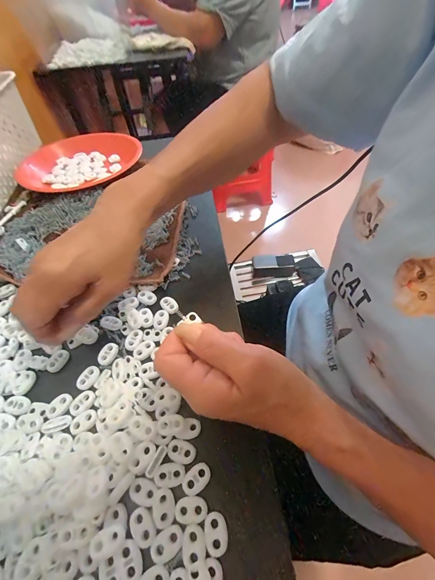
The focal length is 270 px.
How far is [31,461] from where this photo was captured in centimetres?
20.5

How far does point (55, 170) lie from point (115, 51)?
78.2 cm

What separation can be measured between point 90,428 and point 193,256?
20.8 centimetres

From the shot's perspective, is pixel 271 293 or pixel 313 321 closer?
pixel 313 321

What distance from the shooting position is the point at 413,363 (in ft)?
0.591

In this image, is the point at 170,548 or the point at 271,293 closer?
the point at 170,548

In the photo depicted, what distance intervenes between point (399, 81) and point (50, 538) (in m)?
0.406

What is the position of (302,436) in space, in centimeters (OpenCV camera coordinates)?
(5.6, 9.8, 17.7)

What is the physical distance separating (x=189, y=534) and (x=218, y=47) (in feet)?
4.316

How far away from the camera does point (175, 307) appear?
0.287 metres

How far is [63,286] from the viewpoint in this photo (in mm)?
199

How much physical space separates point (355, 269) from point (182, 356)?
0.539ft

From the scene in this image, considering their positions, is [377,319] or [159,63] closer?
[377,319]

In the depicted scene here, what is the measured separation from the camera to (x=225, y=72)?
1.051m

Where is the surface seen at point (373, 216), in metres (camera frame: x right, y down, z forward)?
(0.124, -0.058, 0.212)

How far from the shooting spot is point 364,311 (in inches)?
8.79

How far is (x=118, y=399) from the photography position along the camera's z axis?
22.7cm

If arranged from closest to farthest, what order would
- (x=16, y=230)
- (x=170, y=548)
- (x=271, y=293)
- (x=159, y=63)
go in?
(x=170, y=548)
(x=16, y=230)
(x=271, y=293)
(x=159, y=63)

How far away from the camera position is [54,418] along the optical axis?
0.227m

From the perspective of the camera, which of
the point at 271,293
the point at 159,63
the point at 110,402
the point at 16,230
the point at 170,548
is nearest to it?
the point at 170,548

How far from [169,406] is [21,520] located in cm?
12.0

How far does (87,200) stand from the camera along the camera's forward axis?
0.389 meters

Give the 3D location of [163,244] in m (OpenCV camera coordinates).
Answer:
(-0.069, -0.059, 0.343)
